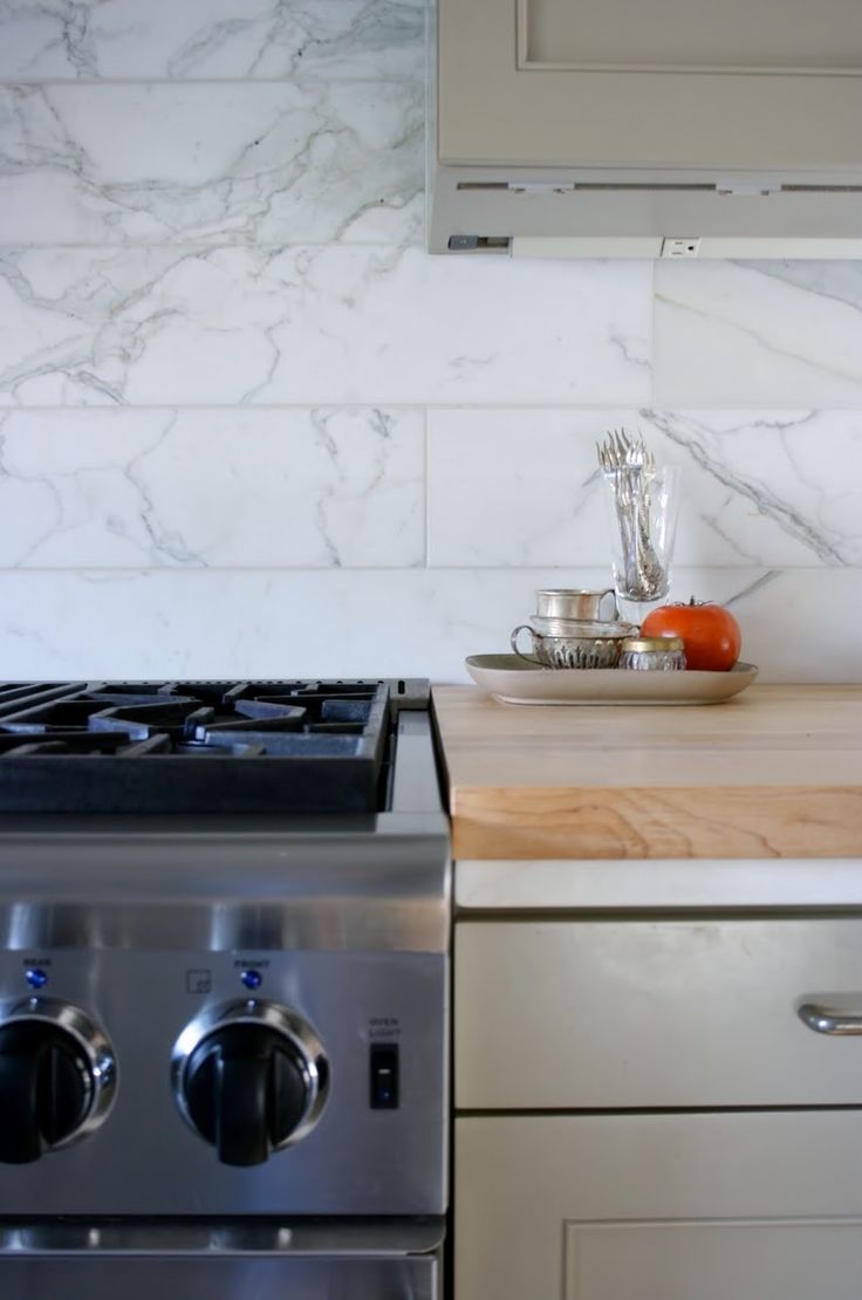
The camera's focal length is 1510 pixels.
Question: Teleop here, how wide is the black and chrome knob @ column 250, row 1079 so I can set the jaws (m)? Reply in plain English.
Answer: It's about 0.09 meters across.

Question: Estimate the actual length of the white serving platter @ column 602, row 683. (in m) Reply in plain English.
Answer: Somewhere around 0.23 meters.

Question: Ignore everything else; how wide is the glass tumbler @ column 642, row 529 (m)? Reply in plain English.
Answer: Looks like 0.06 meters.

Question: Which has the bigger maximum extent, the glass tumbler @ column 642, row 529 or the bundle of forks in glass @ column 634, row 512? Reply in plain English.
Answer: I'd go with the bundle of forks in glass.

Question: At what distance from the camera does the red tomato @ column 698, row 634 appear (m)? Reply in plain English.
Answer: The depth is 1.32 meters.

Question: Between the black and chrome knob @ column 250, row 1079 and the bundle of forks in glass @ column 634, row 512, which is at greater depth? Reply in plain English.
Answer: The bundle of forks in glass is the more distant one.

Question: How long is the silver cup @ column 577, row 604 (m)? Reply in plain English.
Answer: 0.07 meters or so.

